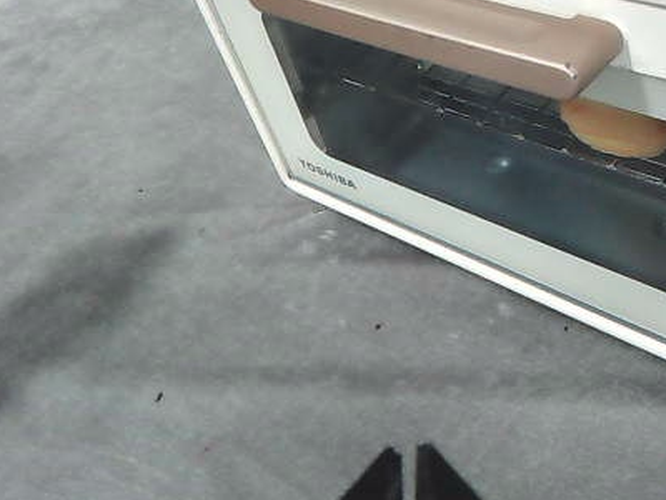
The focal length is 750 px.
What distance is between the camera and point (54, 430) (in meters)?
0.414

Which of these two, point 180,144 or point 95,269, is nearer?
point 95,269

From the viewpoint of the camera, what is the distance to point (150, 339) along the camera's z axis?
0.437 metres

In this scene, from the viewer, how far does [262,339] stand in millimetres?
415

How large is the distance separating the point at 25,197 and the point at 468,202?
0.339 metres

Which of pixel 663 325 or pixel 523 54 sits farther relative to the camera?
pixel 663 325

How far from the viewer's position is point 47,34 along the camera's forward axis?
0.698 m

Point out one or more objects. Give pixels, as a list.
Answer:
- bread (621, 129)
- oven (556, 142)

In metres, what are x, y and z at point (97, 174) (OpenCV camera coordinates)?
(-0.164, -0.052, 0.549)

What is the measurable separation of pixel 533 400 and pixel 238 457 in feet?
0.482

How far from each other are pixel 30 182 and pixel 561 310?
394mm

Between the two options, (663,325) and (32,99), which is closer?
(663,325)

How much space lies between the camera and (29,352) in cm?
45.6

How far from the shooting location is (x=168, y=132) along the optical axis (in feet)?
1.837

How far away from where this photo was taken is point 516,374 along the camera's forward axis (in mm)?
359

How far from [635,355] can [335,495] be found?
6.19 inches

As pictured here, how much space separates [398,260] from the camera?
426mm

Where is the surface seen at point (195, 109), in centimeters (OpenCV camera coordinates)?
(-10.0, -10.3, 57.0)
